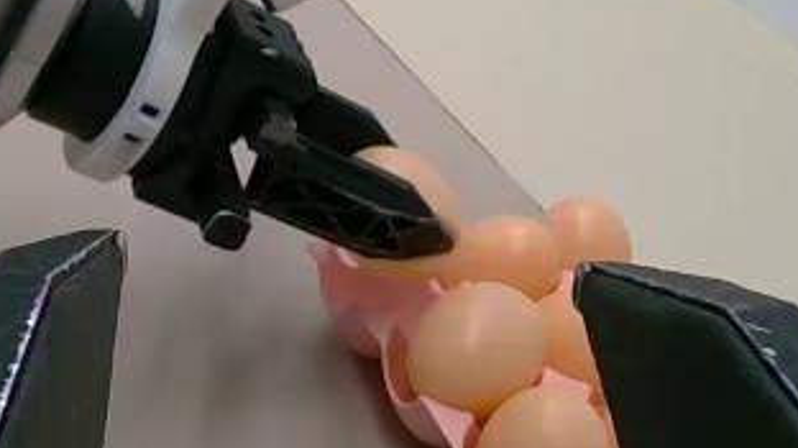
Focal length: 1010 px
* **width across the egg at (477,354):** 39 mm.
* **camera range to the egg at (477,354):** 299 mm.
